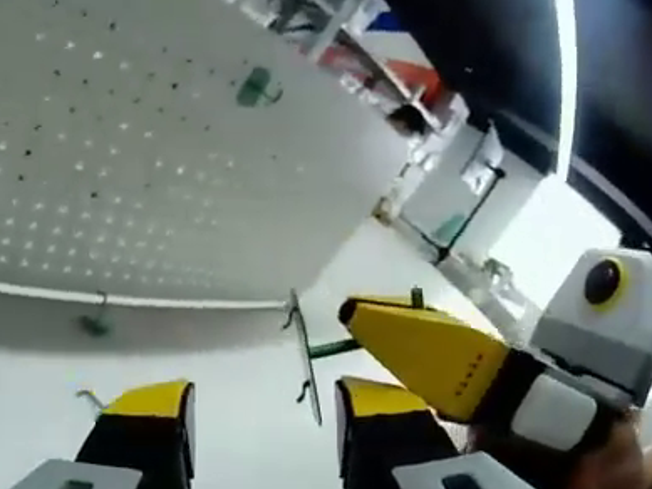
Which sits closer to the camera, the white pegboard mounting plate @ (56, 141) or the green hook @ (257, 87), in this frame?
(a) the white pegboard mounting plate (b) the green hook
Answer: (a)
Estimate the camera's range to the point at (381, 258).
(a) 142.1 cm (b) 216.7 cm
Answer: (a)
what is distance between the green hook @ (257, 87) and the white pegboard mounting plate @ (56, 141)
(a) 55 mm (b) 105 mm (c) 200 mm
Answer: (c)
